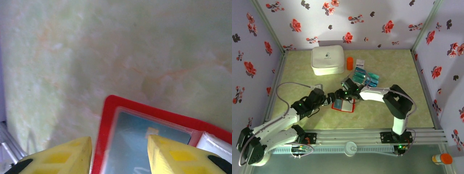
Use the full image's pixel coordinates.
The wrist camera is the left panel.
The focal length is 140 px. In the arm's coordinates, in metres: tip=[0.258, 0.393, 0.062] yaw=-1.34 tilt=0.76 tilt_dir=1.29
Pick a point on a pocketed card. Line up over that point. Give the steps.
Pocketed card: pixel (137, 134)
Going straight down, the gripper lands at: (139, 130)
Offset right in the image ~ -0.002 m
Offset up in the image ~ -0.003 m
Image right, in the arm's axes = (cos(yaw), sin(yaw)) = (cos(-1.34), sin(-1.34)) = (0.229, -0.973)
Image up, in the arm's axes = (-sin(yaw), cos(yaw)) = (0.973, 0.229)
Move = offset right * image right + offset up * image up = -0.002 * (0.229, -0.973) + (-0.003) * (0.973, 0.229) = (-0.003, 0.001) m
New position = tip + move = (0.258, 0.393) + (-0.003, 0.001) = (0.255, 0.394) m
Distance to move = sqrt((-0.003)**2 + 0.001**2) = 0.003 m
Lined up before the move (within 0.02 m)? 0.003 < 0.02, so yes
